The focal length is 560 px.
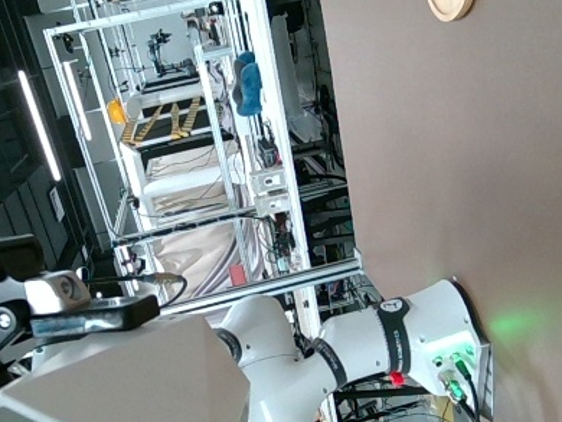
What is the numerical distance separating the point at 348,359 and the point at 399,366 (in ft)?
0.309

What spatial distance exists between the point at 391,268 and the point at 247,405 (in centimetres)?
124.6

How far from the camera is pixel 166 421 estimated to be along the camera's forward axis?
5.42 inches

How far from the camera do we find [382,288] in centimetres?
151.6

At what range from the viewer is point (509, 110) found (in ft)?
2.304

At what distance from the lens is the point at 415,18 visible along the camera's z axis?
929 mm

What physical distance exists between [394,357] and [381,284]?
0.615 meters

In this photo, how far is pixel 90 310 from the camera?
207 millimetres

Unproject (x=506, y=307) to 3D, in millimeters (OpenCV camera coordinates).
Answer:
(331, 142, 811)

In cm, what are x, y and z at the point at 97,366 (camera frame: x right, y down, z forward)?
(-5.3, 4.5, 15.5)

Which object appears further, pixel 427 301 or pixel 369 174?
pixel 369 174

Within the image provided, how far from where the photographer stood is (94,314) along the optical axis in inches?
8.07

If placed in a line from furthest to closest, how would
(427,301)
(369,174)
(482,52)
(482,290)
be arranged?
(369,174)
(427,301)
(482,290)
(482,52)

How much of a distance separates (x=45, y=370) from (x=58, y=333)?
0.055 metres

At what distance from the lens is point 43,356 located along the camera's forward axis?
0.654 ft

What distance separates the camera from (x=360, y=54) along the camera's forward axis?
1.267m

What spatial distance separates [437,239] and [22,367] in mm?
907

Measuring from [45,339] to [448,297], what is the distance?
2.749ft

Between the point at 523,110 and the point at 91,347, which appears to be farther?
the point at 523,110

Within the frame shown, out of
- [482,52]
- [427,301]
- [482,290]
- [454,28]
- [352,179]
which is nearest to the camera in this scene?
[482,52]

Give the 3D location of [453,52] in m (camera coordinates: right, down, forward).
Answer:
(0.244, -0.223, 0.819)

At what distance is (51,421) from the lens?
0.130 meters

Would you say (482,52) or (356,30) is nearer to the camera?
(482,52)
